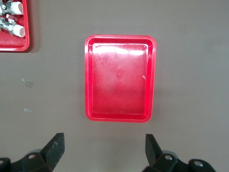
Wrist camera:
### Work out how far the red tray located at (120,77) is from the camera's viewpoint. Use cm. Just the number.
55.6

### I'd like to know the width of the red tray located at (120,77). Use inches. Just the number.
10.5

